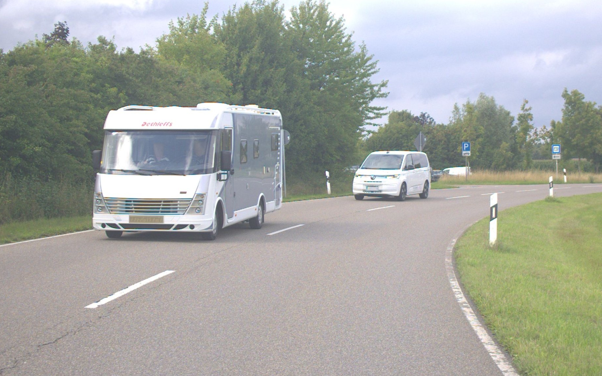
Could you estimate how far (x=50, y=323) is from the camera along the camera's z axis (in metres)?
10.2

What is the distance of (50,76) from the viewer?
32.0 m

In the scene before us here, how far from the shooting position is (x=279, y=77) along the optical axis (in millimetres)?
49604

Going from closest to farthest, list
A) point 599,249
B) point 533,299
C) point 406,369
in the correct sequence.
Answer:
point 406,369
point 533,299
point 599,249

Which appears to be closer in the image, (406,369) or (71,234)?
(406,369)

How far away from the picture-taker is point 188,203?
2126cm

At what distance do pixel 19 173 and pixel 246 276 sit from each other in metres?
14.5

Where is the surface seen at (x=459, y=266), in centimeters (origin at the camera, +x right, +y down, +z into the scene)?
(238, 117, 1685)

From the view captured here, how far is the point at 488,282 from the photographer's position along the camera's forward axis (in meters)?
14.0

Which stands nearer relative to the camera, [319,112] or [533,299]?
[533,299]

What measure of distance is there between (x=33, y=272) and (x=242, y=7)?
3655 cm

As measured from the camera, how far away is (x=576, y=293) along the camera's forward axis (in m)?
13.6

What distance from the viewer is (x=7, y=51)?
29.9m

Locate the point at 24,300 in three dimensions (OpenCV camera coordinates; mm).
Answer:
(-2921, 1177, 11896)

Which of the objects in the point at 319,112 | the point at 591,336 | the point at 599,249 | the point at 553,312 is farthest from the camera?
the point at 319,112

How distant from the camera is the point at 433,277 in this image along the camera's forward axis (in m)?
15.2

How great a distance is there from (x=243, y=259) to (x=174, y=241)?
3569 mm

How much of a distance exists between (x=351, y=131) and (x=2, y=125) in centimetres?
2840

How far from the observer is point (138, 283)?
1358 centimetres

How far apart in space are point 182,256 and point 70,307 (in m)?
6.17

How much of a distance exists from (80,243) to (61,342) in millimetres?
10622

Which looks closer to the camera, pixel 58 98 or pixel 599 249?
pixel 599 249

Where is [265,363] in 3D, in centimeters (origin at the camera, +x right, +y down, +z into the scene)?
(-27, 132, 853)
